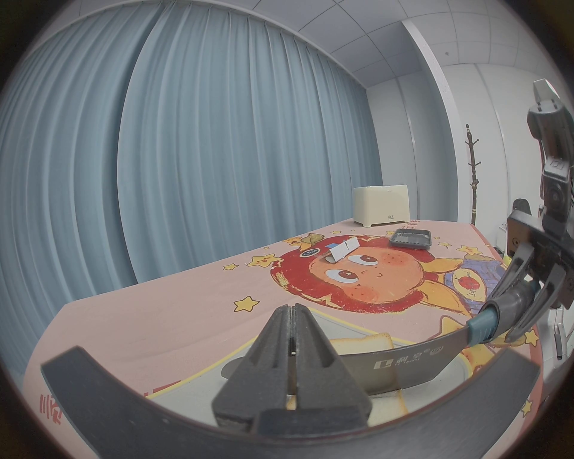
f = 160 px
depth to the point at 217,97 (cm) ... 74
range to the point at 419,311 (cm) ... 13
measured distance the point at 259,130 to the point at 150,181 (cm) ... 73
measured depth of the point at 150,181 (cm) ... 59
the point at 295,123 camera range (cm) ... 112
